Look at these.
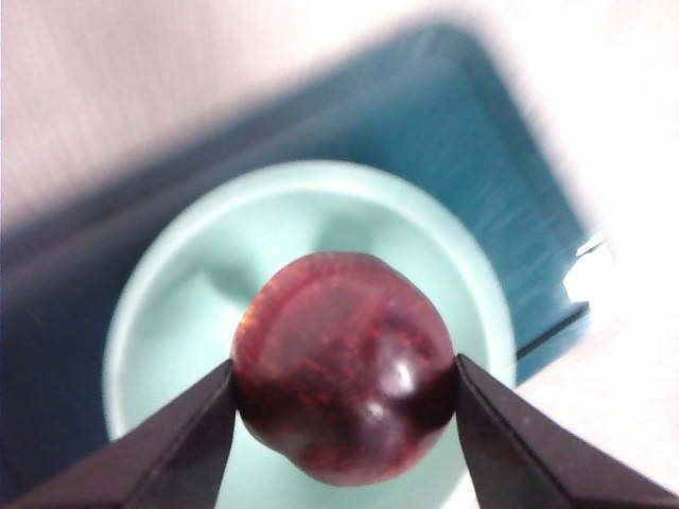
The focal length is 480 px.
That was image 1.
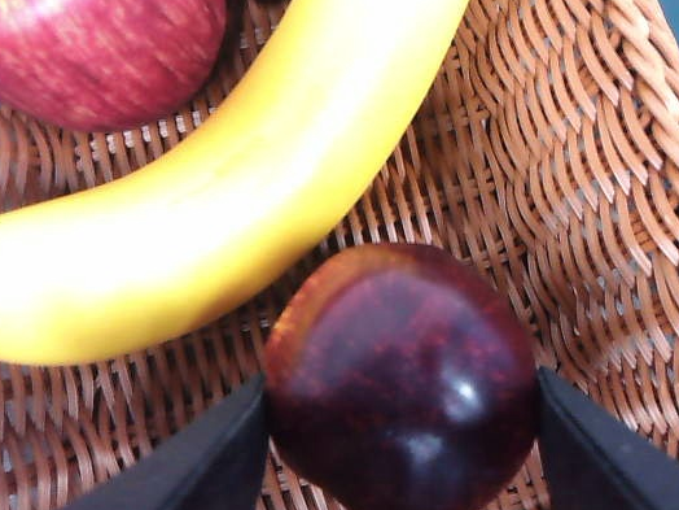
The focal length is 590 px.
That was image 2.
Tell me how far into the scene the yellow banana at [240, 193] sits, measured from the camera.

About 13.6 cm

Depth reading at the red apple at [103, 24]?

About 12.9 cm

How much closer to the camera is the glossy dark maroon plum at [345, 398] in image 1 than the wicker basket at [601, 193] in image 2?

4.8 cm

